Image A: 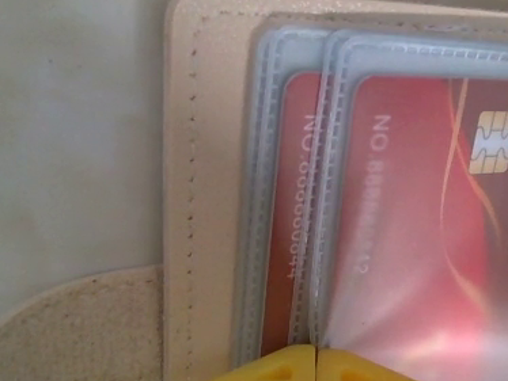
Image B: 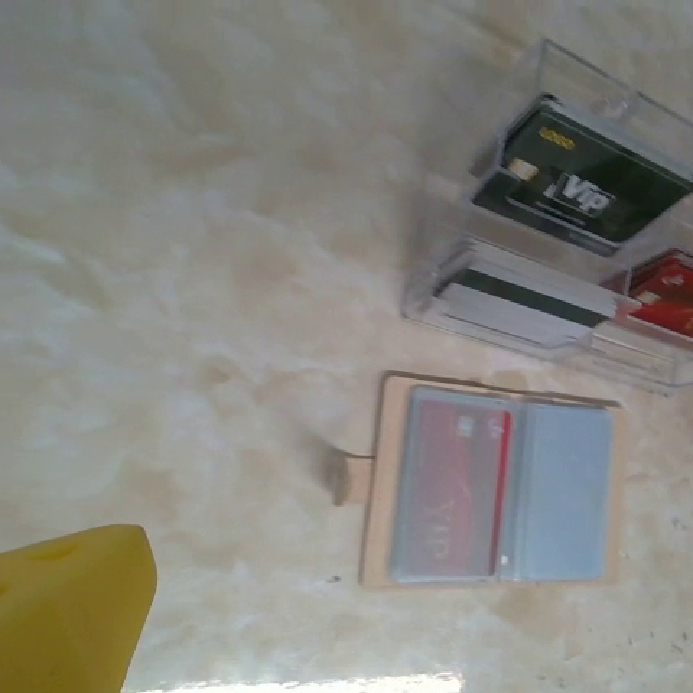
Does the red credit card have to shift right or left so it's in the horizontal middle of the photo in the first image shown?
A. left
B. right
A
